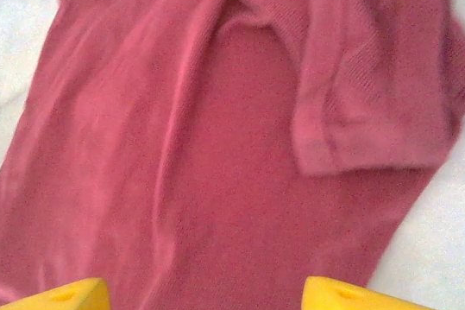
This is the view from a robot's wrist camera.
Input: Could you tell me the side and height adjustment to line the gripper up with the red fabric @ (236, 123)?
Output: Right by 2.2 centimetres, then up by 0.0 centimetres.
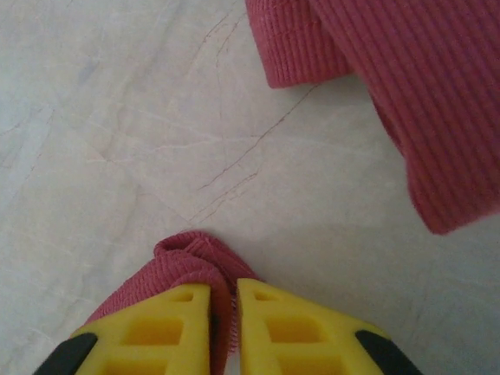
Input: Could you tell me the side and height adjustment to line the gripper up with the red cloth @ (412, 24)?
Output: Right by 3.0 centimetres, then up by 6.9 centimetres.
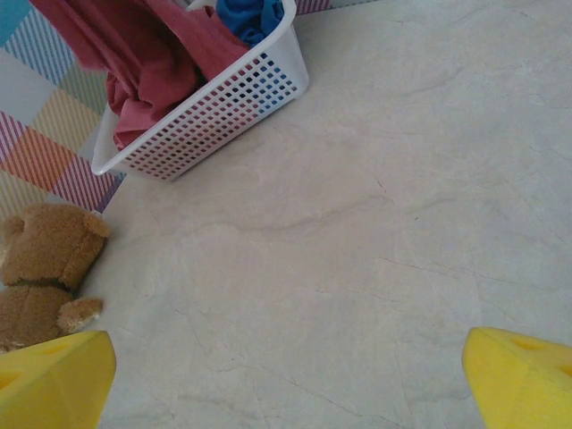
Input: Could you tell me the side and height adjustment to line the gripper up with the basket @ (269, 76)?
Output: Left by 1.8 centimetres, then up by 3.8 centimetres.
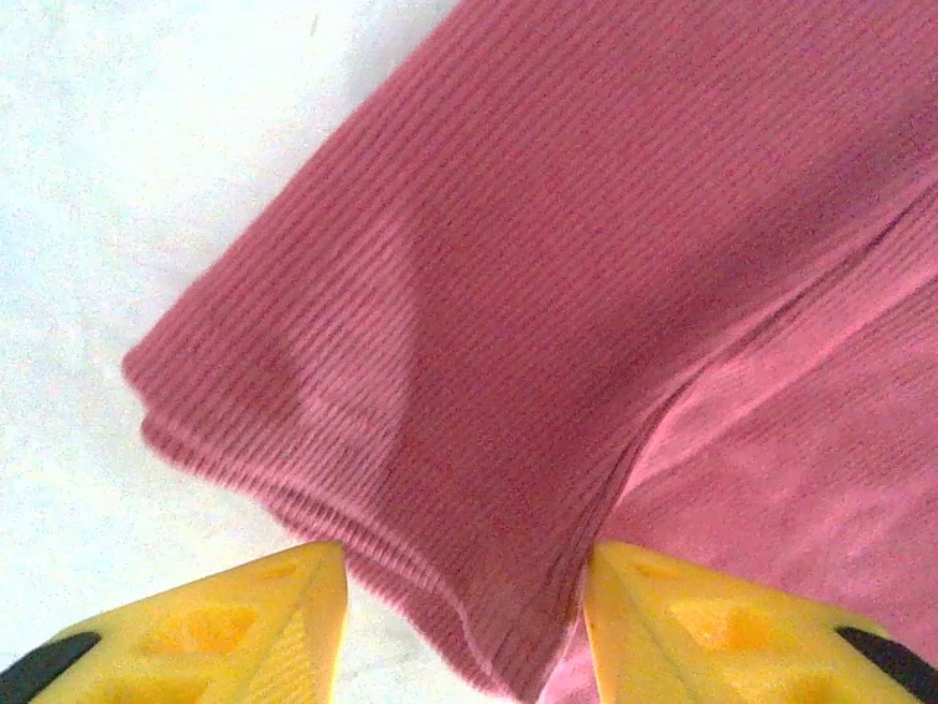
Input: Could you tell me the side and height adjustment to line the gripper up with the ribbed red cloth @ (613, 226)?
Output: Right by 2.2 centimetres, then up by 5.1 centimetres.
